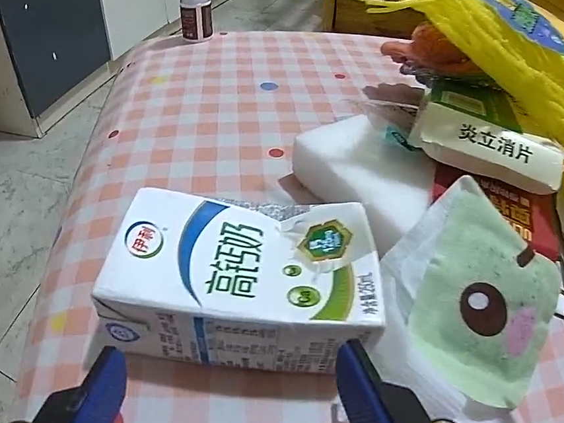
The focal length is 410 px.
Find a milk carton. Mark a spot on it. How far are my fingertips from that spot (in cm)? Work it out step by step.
Where the fingertips would meet: pixel (229, 360), depth: about 13.1 cm
Milk carton: pixel (199, 280), depth: about 14.9 cm
Forward = object depth - fingertip depth = 14.9 - 13.1 = 1.8 cm
Right of the fingertips: about -1.1 cm
Down from the fingertips: about -2.5 cm
Distance = sqrt(forward^2 + right^2 + down^2) = sqrt(1.8^2 + (-1.1)^2 + (-2.5)^2) = 3.3 cm
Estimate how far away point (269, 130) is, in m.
0.276
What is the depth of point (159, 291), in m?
0.143
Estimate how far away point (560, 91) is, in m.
0.146
